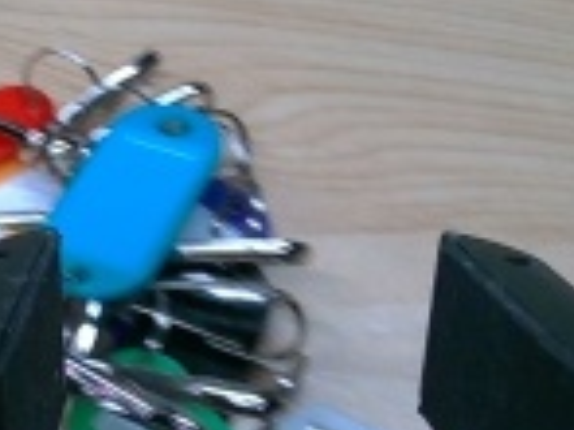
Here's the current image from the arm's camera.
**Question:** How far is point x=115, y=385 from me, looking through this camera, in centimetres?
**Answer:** That's 12.9 cm.

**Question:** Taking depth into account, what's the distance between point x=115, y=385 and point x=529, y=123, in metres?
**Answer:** My estimate is 0.107 m.

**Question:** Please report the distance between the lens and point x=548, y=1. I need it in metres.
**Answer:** Point x=548, y=1 sits about 0.212 m away.

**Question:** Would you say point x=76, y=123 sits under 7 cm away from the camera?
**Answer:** No

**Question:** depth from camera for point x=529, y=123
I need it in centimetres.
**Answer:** It's 18.8 cm away.

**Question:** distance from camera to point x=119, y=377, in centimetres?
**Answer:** Around 13.0 cm.

